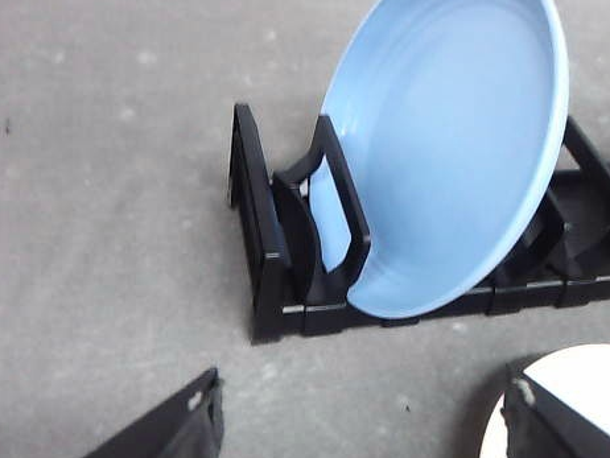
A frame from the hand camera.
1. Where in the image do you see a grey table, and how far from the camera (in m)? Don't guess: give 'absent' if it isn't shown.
column 70, row 230, 0.38 m
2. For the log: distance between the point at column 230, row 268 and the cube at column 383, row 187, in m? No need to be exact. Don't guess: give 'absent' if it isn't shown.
absent
